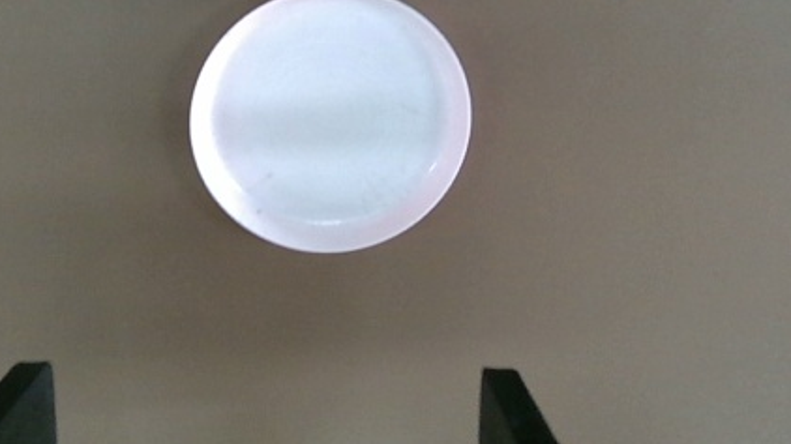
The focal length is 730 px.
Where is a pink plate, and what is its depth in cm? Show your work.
Pixel: (330, 120)
Endpoints: (190, 120), (471, 120)
Size in pixels = 471 - 190 = 281 px
Physical size: about 18.5 cm
Depth = focal length * physical size / size in pixels = 730 * 18.5 / 281 = 48.1 cm
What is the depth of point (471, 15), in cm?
47.6
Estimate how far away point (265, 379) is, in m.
0.556
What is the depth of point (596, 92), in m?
0.499
